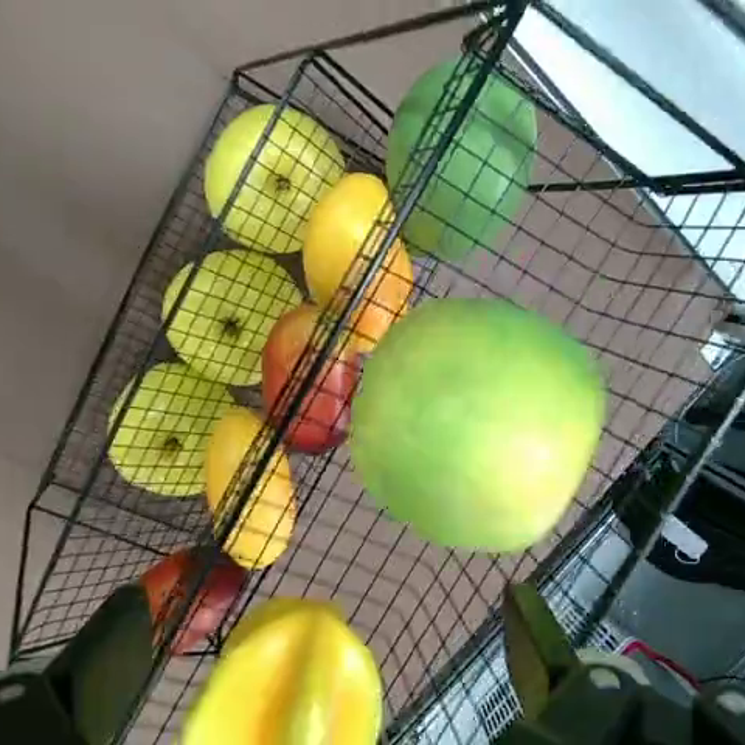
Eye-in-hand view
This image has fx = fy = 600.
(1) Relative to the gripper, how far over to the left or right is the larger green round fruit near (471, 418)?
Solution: 4.4cm right, roughly.
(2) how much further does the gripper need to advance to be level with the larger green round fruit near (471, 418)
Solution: About 4.9cm along the axis.
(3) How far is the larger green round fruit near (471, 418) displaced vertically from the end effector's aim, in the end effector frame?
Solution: Offset is 3.5cm up.
